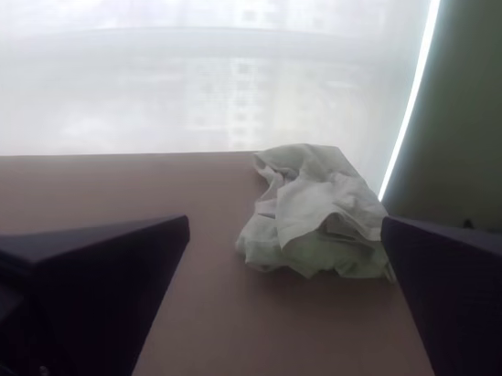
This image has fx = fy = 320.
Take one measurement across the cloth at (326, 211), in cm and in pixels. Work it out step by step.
True span ≈ 16.7 cm
Edge pixels: (255, 208), (386, 215)
Span in the image = √((386 - 255)² + (215 - 208)²) = 131 px
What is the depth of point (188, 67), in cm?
64.3
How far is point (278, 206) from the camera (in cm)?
37.4
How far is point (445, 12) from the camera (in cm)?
67.7
